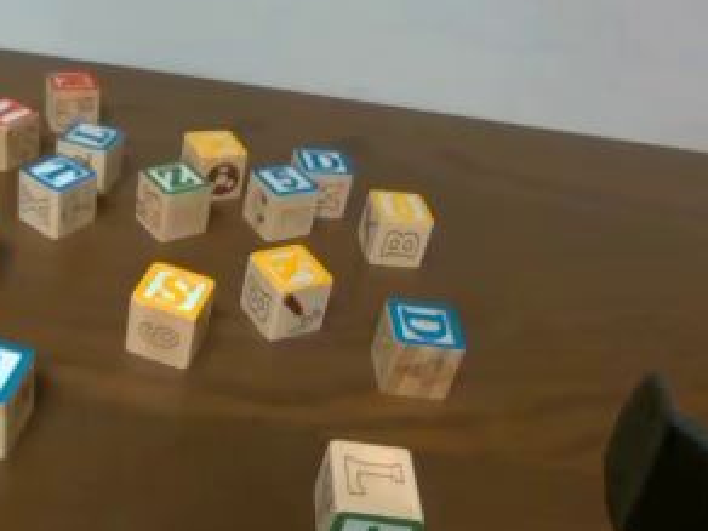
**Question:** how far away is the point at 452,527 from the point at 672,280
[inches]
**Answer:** Around 10.2 inches.

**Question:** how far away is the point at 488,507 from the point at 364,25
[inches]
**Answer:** Around 15.0 inches.

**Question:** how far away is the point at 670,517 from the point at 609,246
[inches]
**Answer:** Around 17.6 inches.

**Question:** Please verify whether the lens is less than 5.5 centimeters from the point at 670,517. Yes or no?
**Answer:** No.

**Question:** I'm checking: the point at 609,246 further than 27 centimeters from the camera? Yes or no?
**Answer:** Yes.

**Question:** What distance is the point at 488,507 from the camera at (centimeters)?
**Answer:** Around 32.7 centimeters.

